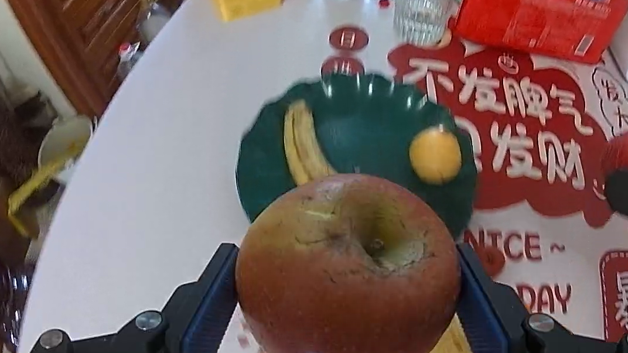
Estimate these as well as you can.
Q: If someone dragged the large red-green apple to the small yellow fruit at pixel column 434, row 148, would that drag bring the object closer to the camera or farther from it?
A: farther
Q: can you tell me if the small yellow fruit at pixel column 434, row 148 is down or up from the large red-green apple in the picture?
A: up
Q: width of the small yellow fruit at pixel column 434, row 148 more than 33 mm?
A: yes
